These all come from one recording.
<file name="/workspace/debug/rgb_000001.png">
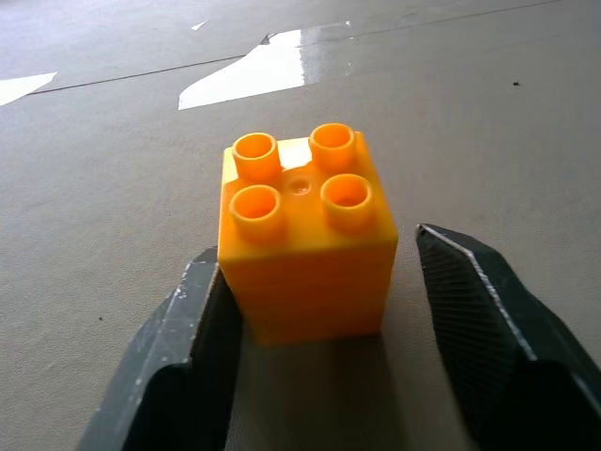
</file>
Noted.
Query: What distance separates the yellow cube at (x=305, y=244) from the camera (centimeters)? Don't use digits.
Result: Seven centimetres
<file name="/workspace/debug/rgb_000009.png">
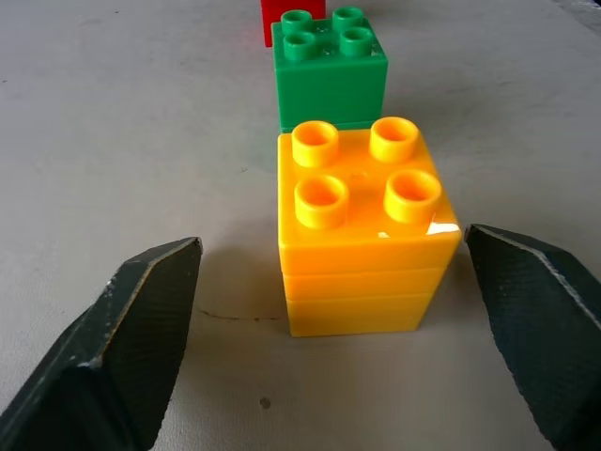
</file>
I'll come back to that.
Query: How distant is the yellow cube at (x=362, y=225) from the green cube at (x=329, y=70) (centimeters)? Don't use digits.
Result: Six centimetres
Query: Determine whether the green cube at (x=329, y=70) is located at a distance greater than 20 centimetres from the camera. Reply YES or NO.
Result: NO
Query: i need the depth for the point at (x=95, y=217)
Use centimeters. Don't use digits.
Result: Eleven centimetres
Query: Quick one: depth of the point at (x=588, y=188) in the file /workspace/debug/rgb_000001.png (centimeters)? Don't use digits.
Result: Twelve centimetres
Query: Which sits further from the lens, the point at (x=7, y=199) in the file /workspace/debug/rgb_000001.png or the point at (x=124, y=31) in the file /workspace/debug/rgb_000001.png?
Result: The point at (x=124, y=31) in the file /workspace/debug/rgb_000001.png
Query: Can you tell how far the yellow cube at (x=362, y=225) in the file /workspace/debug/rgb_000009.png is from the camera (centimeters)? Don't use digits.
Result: Seven centimetres
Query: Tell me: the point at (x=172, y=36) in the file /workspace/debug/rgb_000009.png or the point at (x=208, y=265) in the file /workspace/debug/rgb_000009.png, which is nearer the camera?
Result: The point at (x=208, y=265) in the file /workspace/debug/rgb_000009.png
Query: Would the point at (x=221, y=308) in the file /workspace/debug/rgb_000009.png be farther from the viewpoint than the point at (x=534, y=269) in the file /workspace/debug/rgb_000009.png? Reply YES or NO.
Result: YES
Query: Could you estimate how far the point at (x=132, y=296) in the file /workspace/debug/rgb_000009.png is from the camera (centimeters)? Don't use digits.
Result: Six centimetres
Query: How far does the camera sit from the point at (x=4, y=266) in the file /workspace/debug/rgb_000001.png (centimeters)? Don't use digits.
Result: Twelve centimetres
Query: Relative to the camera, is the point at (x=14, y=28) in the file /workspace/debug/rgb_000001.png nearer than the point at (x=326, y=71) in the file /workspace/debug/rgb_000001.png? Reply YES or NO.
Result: NO
